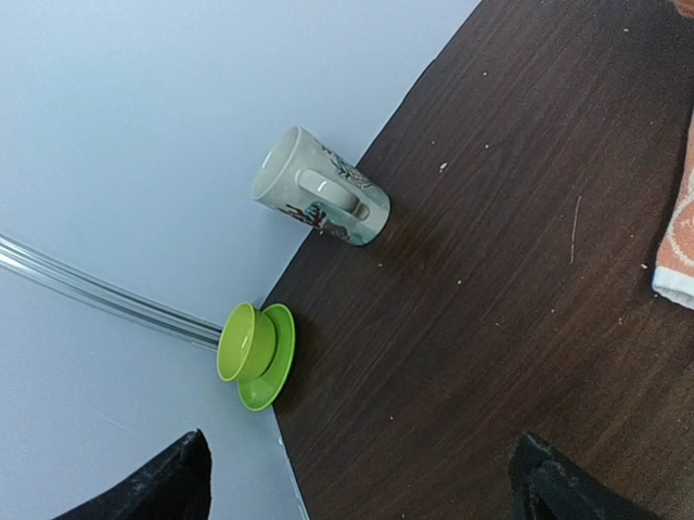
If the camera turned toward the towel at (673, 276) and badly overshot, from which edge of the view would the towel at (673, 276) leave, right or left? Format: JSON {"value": "left"}
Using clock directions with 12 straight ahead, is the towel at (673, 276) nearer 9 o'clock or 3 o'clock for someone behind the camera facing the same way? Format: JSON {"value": "3 o'clock"}
